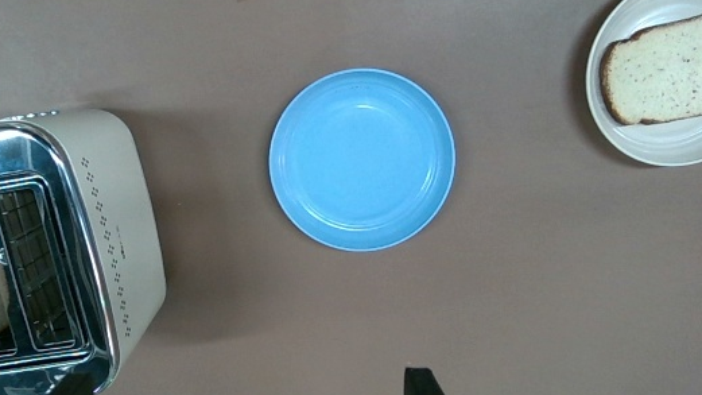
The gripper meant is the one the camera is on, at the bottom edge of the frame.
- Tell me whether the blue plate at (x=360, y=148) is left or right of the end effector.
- right
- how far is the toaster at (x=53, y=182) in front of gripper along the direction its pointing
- 25.3 centimeters
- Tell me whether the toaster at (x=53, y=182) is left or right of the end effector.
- left
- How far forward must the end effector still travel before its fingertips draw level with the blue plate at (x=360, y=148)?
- 41.8 centimeters
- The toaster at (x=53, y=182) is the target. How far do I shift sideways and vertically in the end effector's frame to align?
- left 17.5 centimeters, up 4.0 centimeters
